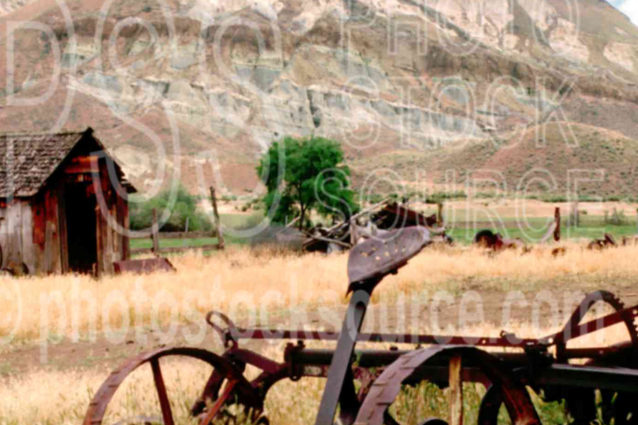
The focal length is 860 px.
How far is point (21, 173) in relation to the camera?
2092 cm

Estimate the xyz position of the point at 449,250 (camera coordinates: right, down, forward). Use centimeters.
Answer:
(386, 111, 2551)

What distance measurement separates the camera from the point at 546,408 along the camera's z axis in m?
6.85

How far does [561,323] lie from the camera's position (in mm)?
12899

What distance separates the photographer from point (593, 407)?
20.0ft

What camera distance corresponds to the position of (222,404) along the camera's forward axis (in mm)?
5382

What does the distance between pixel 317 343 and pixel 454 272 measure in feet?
38.4

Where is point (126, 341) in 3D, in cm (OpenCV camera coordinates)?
(-304, 203, 1350)

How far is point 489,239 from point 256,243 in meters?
7.45

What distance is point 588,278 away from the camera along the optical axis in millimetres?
19845

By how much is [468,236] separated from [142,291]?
79.7 feet

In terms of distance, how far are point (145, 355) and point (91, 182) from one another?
679 inches

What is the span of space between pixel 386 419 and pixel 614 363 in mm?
2480

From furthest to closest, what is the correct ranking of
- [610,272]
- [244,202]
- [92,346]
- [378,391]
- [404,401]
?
[244,202], [610,272], [92,346], [404,401], [378,391]

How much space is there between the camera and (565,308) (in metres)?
15.7

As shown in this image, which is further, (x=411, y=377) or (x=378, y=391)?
(x=411, y=377)

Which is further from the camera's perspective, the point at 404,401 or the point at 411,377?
the point at 404,401

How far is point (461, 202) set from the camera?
63.1 m

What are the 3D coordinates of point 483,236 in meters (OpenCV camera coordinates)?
(4.84, 0.69, 25.44)

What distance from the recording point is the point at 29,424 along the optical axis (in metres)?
6.59

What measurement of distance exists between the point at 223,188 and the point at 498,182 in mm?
24288

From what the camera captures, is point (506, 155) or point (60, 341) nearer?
point (60, 341)

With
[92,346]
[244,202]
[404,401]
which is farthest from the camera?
[244,202]
